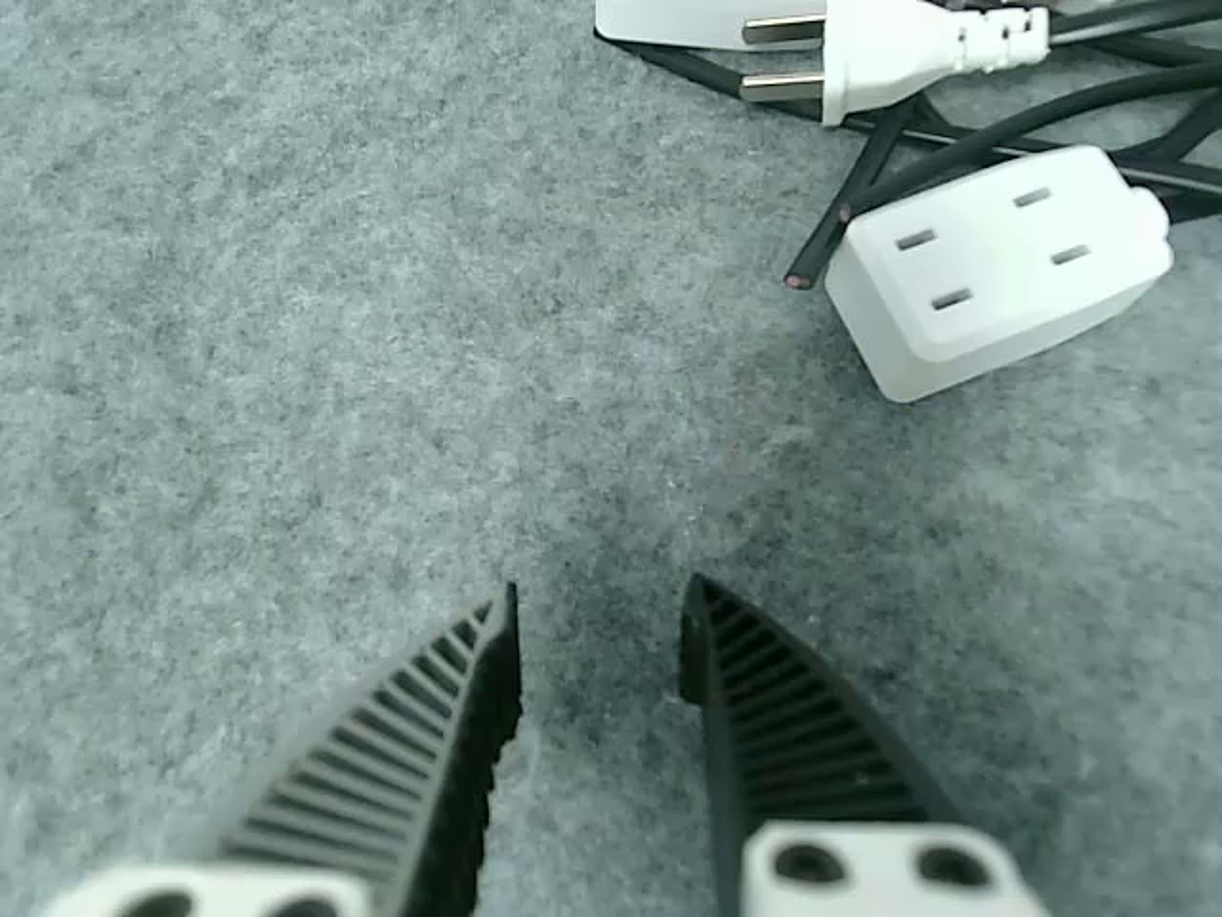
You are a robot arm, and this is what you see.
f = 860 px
For a two-finger grasp, how wide is the white plug seen at (x=965, y=277)? I need it in centimeters.
Answer: 3.2
How far away from the viewer does the white plug seen at (x=965, y=277) sit? I need it in centimeters.
Answer: 14.1
